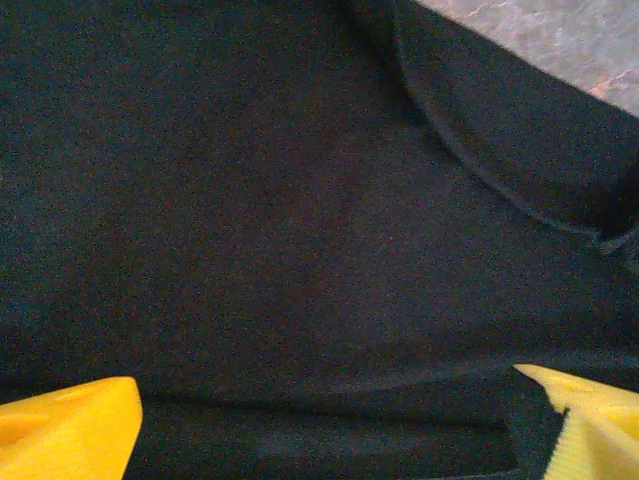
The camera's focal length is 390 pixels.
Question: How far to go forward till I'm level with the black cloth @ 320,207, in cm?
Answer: 11.2 centimetres along the approach axis.

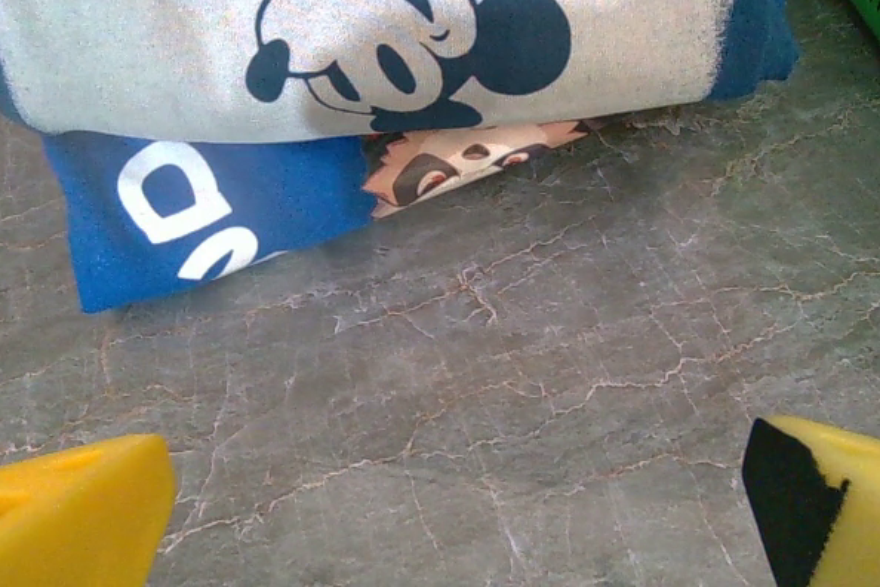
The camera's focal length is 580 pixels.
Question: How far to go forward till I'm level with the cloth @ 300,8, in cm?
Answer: 7.4 centimetres along the approach axis.

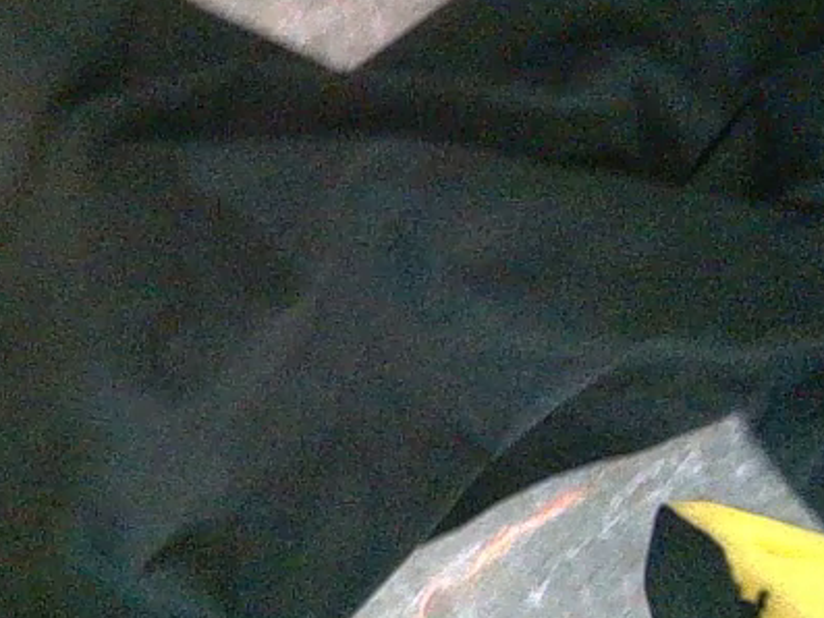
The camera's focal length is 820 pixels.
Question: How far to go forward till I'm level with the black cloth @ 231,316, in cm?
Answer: 14.2 centimetres along the approach axis.

